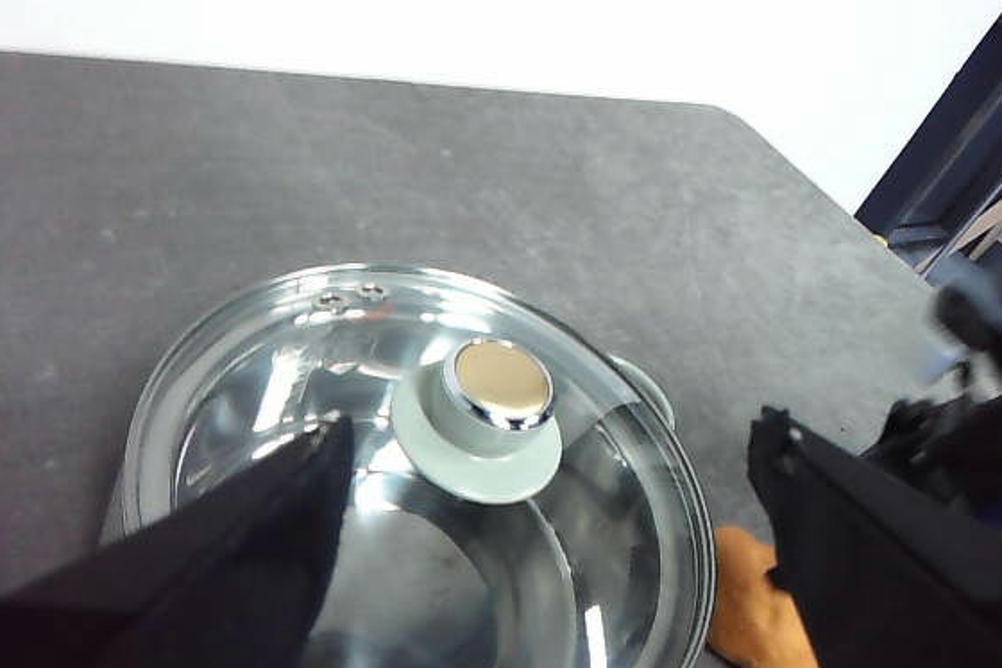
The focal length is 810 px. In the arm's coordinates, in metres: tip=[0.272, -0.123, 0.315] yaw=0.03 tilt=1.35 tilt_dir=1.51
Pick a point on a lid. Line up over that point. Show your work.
Lid: pixel (526, 548)
Going straight down, the gripper lands: below the image
Gap right in the image ≈ 0.085 m
Gap up in the image ≈ 0.184 m
Image right, in the arm's axes = (cos(yaw), sin(yaw)) = (cos(0.03), sin(0.03)) = (1.000, 0.030)
Image up, in the arm's axes = (-sin(yaw), cos(yaw)) = (-0.030, 1.000)
Move = gap right · image right + gap up · image up = 0.085 · (1.000, 0.030) + 0.184 · (-0.030, 1.000) = (0.079, 0.187) m
Target = tip + move = (0.272, -0.123) + (0.079, 0.187) = (0.351, 0.064) m
Length of the move = √(0.079² + 0.187²) = 0.203 m
Already lined up (within 0.02 m)? 0.203 ≥ 0.02, so no
